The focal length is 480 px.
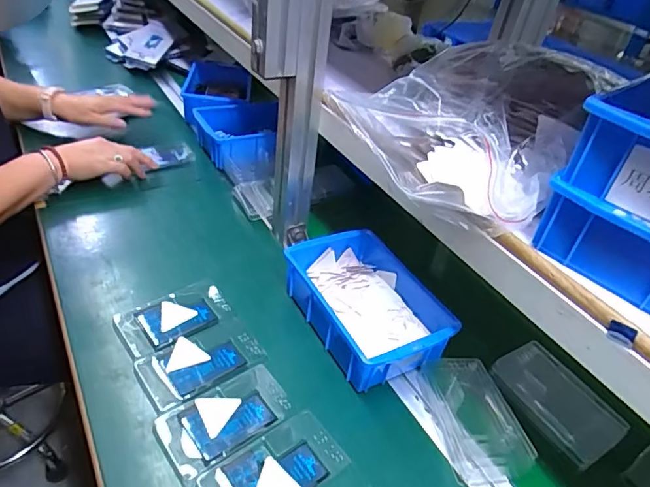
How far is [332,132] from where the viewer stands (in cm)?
63.5

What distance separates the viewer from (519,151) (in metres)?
0.411

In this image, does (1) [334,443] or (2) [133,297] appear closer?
(1) [334,443]

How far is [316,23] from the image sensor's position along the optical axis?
1.806ft

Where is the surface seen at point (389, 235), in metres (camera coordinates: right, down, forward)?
(0.121, -0.015, 0.906)

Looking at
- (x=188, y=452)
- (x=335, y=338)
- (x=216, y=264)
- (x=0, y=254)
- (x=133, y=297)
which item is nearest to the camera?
(x=188, y=452)

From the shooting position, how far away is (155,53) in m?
1.156

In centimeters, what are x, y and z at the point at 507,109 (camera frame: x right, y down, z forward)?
(16.1, -11.9, 42.6)

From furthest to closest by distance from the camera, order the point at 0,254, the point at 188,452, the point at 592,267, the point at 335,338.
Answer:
the point at 0,254, the point at 335,338, the point at 188,452, the point at 592,267

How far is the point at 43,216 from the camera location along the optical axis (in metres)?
0.706

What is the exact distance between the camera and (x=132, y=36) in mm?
1165

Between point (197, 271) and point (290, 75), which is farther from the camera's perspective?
point (197, 271)

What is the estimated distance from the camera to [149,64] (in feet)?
3.761

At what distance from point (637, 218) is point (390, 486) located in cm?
32.1

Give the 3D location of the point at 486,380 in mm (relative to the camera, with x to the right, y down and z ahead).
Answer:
(181, 155, 541)

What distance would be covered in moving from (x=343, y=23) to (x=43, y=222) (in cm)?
53.3

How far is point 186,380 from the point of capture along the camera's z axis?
1.676ft

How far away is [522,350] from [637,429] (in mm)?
141

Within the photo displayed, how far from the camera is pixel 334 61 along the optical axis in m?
0.749

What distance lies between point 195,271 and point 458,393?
36.6cm

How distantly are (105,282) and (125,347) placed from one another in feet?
0.384

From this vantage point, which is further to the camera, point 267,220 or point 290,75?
point 267,220

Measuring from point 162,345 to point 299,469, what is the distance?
207 mm
